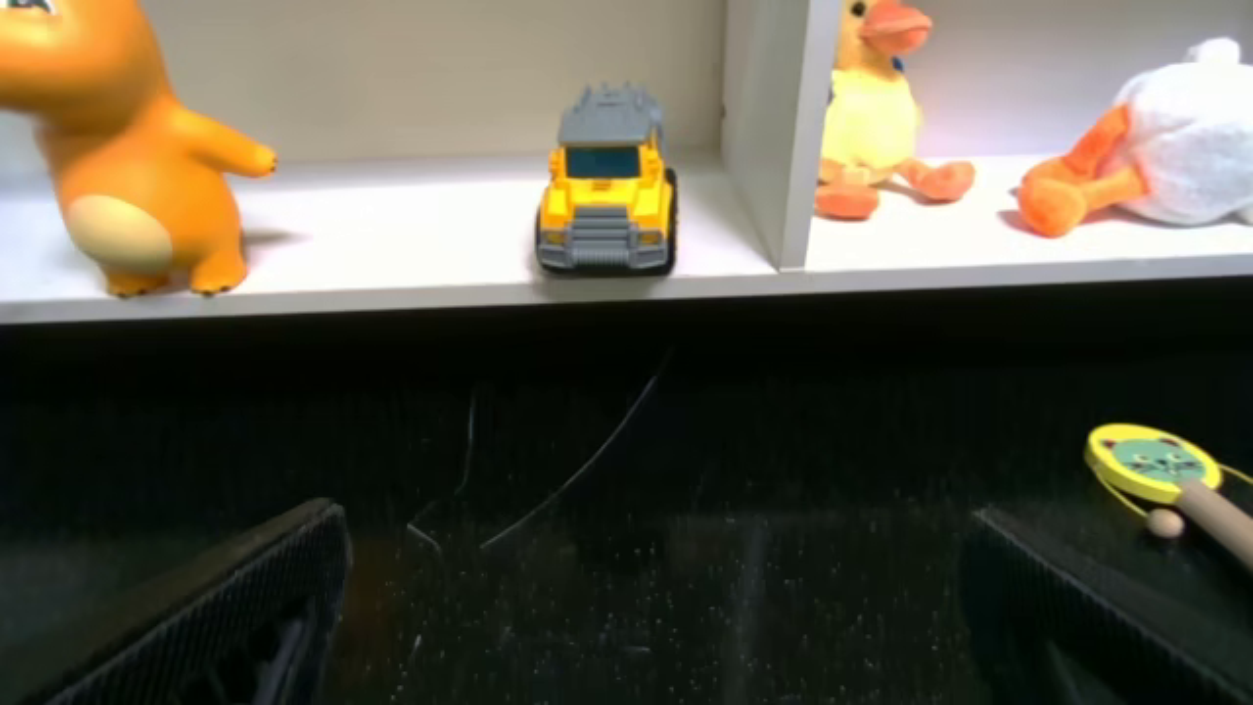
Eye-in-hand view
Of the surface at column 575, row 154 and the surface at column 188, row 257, the surface at column 188, row 257 is lower.
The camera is 23.2 centimeters above the table.
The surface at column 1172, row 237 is 10.7 centimeters above the table.
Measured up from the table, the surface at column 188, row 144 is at 16.4 centimeters.
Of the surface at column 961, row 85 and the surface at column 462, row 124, the surface at column 961, row 85 is higher.
